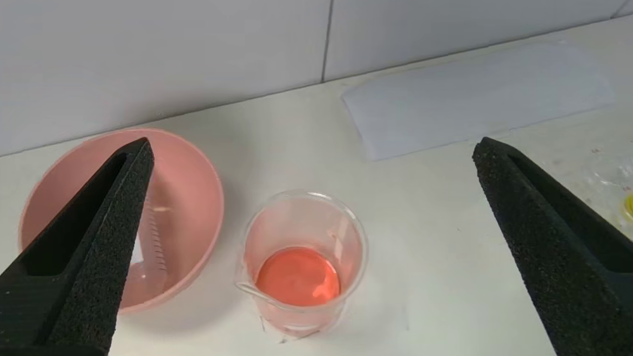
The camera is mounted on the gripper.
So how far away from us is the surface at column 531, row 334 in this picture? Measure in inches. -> Roughly 13.8 inches
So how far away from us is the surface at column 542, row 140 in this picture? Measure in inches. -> Roughly 17.6 inches
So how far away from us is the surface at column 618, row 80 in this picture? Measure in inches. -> Roughly 19.5 inches
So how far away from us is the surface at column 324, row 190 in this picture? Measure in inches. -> Roughly 15.8 inches
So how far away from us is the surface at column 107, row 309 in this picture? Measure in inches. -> Roughly 3.3 inches
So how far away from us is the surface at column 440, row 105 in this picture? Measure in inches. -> Roughly 18.0 inches
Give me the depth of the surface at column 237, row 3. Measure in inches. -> Roughly 13.4 inches
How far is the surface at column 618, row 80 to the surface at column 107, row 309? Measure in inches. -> Roughly 23.0 inches
